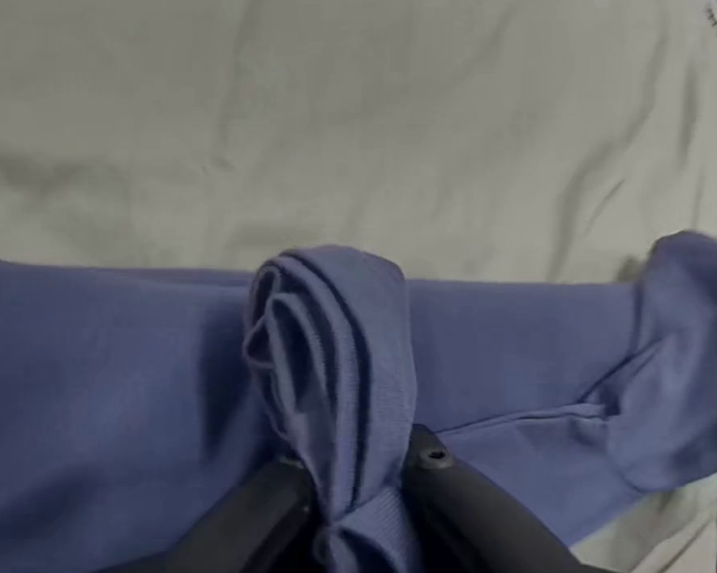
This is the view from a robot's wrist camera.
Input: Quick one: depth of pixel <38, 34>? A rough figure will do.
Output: Approx. 109 millimeters.
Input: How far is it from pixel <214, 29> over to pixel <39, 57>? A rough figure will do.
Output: Approx. 61 millimeters.
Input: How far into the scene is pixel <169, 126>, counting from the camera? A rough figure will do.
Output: Approx. 128 millimeters.
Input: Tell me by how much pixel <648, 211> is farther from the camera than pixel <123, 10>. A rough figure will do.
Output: Approx. 125 millimeters.
